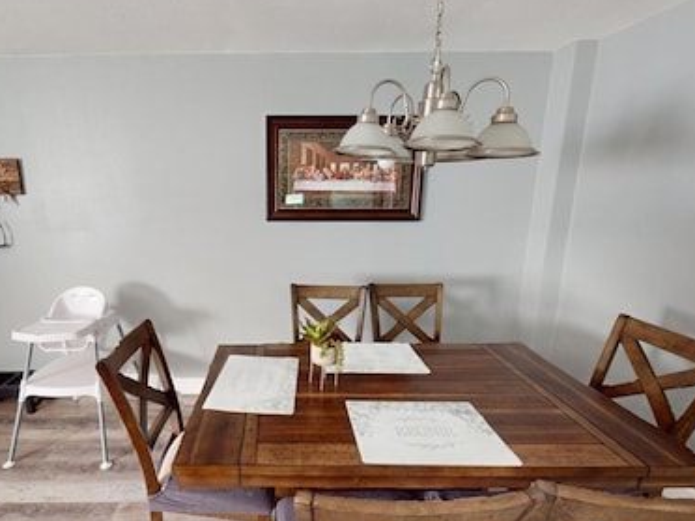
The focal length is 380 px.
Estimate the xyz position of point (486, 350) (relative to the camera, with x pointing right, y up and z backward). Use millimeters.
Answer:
(568, -403, -1830)

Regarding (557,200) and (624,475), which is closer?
(624,475)

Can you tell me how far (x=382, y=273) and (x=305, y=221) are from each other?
2.04 ft

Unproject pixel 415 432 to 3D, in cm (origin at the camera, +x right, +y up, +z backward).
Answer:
(18, -51, -116)

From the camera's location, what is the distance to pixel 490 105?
8.56 feet

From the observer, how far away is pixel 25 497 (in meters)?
1.49

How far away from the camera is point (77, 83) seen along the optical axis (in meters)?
2.07

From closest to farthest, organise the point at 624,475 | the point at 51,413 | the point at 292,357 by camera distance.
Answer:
the point at 624,475 < the point at 292,357 < the point at 51,413

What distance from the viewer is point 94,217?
223cm

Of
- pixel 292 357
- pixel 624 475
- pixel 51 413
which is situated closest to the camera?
pixel 624 475

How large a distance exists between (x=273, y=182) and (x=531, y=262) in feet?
5.71

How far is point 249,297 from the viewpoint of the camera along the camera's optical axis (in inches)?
99.0

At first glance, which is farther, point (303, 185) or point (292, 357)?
point (303, 185)

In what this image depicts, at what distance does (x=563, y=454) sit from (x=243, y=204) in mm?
1978

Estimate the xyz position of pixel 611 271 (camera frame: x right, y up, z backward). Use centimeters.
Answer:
(134, -7, -237)

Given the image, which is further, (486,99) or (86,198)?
(486,99)

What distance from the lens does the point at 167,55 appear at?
2160 mm

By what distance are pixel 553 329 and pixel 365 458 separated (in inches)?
83.4

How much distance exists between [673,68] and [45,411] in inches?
151

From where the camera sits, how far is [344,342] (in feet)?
5.89

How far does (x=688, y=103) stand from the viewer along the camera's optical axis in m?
2.01

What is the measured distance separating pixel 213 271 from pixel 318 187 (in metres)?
0.88

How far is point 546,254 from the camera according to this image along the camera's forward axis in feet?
8.71
